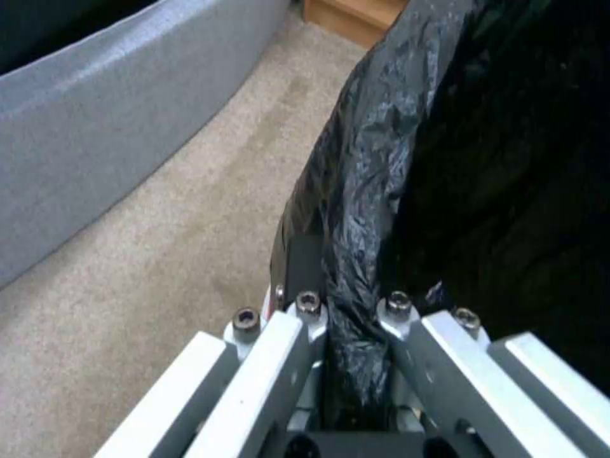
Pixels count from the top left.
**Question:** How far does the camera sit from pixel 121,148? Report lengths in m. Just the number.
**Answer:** 0.459

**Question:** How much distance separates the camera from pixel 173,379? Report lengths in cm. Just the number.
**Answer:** 7.3

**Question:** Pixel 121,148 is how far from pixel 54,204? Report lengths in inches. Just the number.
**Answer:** 4.0

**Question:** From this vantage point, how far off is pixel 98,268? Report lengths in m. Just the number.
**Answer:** 0.443

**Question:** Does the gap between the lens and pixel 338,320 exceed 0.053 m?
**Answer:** yes

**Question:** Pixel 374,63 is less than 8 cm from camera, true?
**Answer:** no

